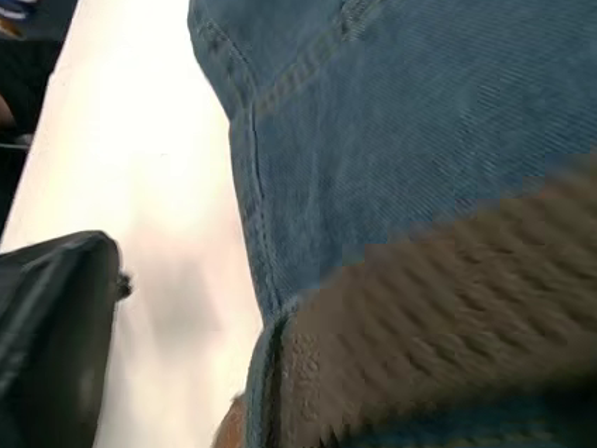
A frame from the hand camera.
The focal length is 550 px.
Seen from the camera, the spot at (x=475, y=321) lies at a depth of 2.7 in.
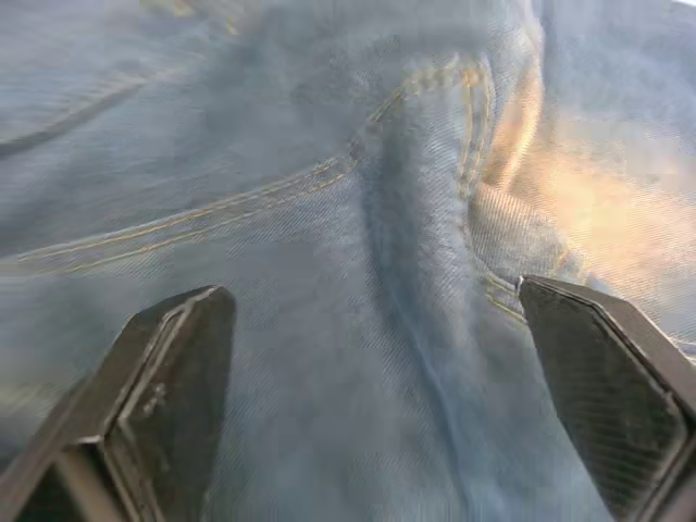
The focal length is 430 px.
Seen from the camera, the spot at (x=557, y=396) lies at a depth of 3.4 in.
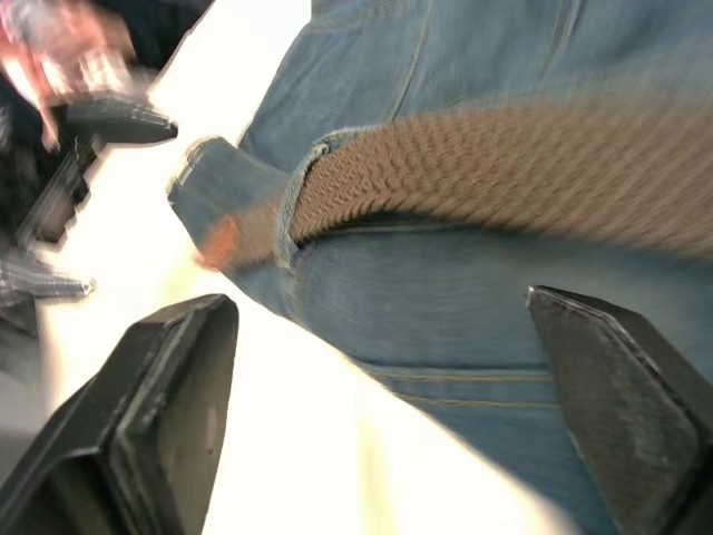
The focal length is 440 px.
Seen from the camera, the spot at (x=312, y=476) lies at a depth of 5.8 in.
